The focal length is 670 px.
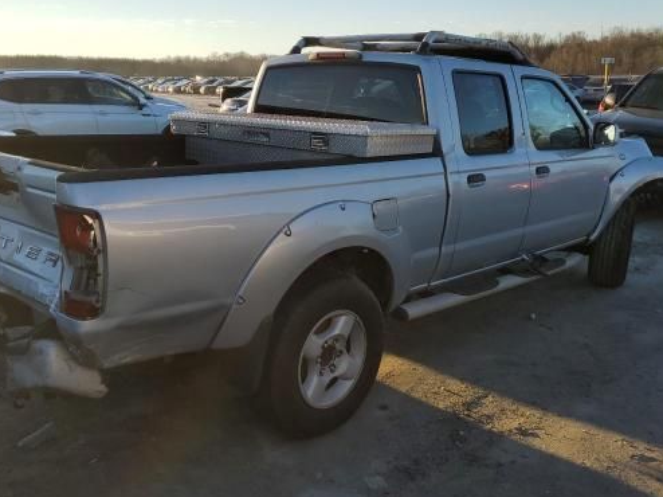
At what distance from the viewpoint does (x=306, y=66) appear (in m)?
4.80

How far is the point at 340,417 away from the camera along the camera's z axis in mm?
3510

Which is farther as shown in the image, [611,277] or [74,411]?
[611,277]

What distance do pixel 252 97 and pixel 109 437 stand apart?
2855 millimetres

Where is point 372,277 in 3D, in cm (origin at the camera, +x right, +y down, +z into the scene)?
(23, 16, 374)

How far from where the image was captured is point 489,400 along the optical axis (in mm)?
3990

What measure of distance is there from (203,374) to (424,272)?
149 centimetres

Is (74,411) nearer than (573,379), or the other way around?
(74,411)

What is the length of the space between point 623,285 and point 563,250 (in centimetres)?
108

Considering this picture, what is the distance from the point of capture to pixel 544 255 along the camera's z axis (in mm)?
5284

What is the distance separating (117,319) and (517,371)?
9.28 feet

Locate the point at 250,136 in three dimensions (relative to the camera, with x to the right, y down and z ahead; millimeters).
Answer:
(-518, -714, 4257)

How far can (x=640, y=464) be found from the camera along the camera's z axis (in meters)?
3.39

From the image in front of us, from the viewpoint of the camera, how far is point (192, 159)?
4746 mm

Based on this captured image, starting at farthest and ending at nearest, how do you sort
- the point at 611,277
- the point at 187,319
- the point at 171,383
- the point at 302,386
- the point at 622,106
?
the point at 622,106
the point at 611,277
the point at 171,383
the point at 302,386
the point at 187,319

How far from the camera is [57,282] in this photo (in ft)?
8.69

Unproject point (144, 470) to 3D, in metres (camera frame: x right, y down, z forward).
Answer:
(-0.88, 1.05, 3.12)

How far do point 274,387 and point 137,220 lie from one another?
1126 mm

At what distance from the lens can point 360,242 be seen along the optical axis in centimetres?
334

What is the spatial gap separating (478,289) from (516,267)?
0.72 meters

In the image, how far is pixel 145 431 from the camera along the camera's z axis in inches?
136

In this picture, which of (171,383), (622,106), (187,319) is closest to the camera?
(187,319)
